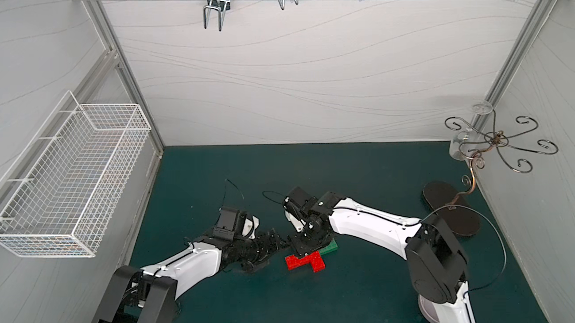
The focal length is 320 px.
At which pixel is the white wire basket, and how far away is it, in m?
(62, 192), 0.703 m
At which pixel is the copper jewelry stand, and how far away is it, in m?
(456, 209), 1.040 m
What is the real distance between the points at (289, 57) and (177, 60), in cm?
34.2
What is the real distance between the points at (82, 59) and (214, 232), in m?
0.574
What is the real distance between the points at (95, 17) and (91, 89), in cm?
20.6
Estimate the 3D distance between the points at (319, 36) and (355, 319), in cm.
79.4
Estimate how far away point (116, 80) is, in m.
0.995
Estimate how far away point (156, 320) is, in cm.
44.2
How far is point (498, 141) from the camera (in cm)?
81.3
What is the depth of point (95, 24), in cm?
87.3
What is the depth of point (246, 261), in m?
0.797
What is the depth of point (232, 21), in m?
0.898
